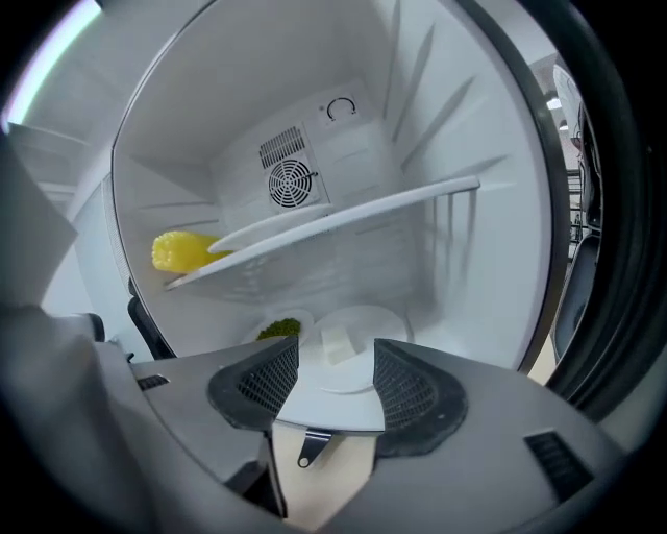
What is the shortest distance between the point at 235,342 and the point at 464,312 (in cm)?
35.5

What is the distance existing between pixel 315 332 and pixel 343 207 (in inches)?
8.17

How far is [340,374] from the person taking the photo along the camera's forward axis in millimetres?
162

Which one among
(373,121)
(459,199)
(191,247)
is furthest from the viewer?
(373,121)

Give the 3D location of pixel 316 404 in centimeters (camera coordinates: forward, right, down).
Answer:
(13.7, -2.0, 15.3)

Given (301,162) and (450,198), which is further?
(301,162)

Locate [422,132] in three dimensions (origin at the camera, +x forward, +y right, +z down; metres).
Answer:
(0.102, 0.075, -0.112)

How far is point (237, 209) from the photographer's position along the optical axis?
0.931 feet

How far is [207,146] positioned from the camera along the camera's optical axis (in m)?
0.201

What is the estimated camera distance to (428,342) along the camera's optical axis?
0.161 m

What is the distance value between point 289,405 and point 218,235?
318 millimetres

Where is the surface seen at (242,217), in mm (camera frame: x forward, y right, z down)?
(287, -188, -93)

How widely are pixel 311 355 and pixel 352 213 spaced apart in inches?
7.86

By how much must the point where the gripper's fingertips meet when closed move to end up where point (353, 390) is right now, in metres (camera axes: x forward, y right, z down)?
(0.034, 0.027, 0.083)

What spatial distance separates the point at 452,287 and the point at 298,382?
0.694 feet

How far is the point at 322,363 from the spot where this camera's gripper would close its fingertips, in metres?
0.110

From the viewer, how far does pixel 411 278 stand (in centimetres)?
24.8

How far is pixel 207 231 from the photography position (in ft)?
0.831

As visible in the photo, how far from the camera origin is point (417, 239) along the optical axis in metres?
0.217

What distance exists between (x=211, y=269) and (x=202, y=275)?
0.073 ft

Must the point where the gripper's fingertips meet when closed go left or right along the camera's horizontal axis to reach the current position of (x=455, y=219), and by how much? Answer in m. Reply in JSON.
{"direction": "right", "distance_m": 0.102}

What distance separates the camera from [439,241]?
148 mm

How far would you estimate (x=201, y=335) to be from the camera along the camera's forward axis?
0.648ft

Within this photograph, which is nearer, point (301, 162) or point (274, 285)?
point (301, 162)

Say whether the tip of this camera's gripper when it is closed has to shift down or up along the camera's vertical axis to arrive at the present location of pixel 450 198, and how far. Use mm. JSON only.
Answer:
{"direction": "up", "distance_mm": 103}

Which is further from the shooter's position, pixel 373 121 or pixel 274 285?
pixel 274 285

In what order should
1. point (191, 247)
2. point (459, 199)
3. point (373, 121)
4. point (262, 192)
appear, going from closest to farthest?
point (459, 199) → point (191, 247) → point (373, 121) → point (262, 192)
